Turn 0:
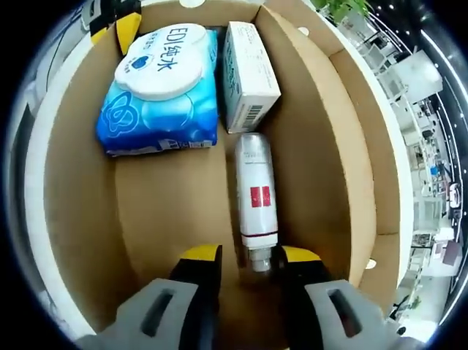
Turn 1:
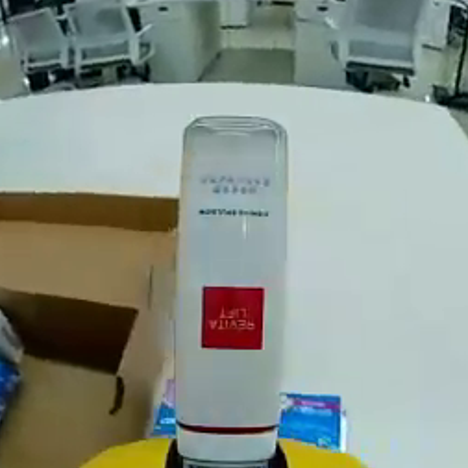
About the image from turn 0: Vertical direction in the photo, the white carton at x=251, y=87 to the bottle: down.
